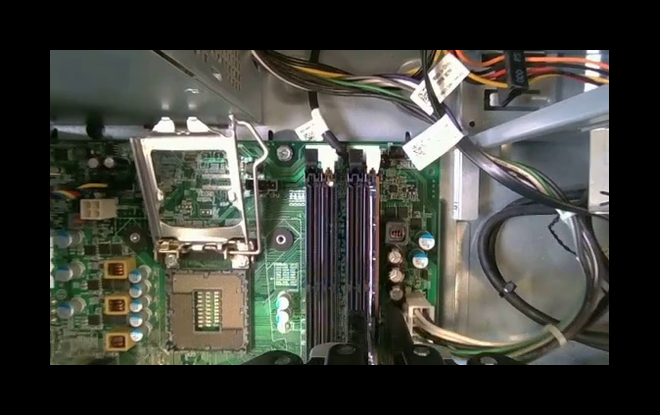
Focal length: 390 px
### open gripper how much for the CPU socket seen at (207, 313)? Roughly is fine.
It's about 40 mm across.

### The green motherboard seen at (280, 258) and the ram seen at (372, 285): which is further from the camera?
I'd go with the green motherboard.

